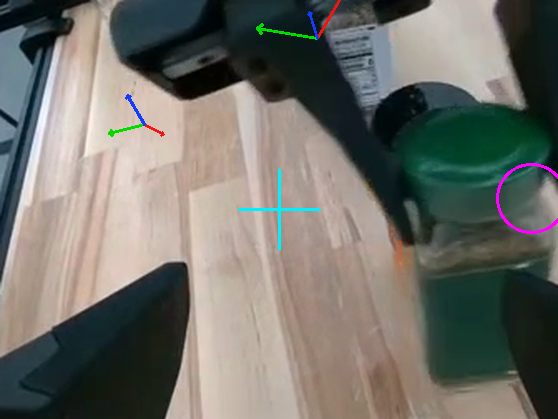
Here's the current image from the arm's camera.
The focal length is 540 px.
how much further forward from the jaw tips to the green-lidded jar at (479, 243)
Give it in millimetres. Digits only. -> 51
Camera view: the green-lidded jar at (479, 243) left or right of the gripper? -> right
